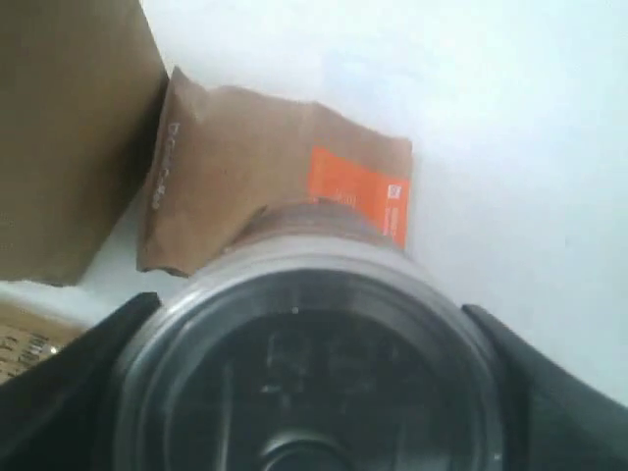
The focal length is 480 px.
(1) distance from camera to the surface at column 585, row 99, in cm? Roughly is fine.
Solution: ~39 centimetres.
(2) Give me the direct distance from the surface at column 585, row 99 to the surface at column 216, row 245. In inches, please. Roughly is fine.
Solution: ~12 inches.
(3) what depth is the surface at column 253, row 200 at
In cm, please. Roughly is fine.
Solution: ~29 centimetres.
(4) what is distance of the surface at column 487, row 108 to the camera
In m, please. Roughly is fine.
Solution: ~0.38 metres.
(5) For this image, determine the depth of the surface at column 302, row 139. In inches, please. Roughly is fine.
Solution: ~12 inches.
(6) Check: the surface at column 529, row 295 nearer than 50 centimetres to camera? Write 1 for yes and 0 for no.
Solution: 1
